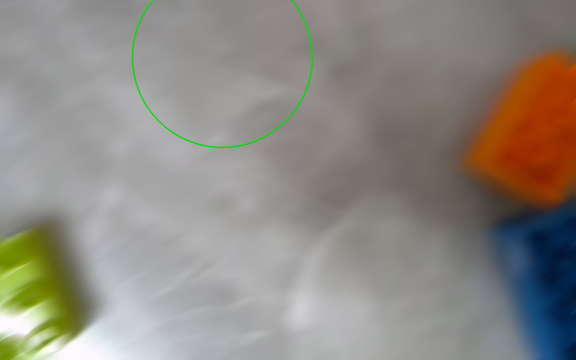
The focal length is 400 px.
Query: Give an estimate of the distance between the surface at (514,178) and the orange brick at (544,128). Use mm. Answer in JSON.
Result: {"result_mm": 23}
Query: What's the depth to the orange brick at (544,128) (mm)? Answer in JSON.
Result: {"result_mm": 172}
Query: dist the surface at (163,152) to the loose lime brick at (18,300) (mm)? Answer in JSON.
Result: {"result_mm": 81}
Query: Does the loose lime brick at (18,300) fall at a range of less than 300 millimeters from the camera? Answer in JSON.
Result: {"result": true}
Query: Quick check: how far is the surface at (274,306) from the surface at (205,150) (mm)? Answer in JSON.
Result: {"result_mm": 73}
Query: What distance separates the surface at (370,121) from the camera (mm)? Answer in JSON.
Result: {"result_mm": 185}
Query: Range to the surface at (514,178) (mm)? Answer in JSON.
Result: {"result_mm": 169}
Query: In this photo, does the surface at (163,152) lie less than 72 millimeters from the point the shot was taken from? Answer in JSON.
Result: {"result": false}
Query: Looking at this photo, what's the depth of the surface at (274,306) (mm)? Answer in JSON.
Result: {"result_mm": 182}
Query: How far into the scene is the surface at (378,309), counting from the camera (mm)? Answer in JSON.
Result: {"result_mm": 188}
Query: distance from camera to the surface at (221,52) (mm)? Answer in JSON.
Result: {"result_mm": 176}
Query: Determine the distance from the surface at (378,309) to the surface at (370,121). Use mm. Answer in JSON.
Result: {"result_mm": 80}
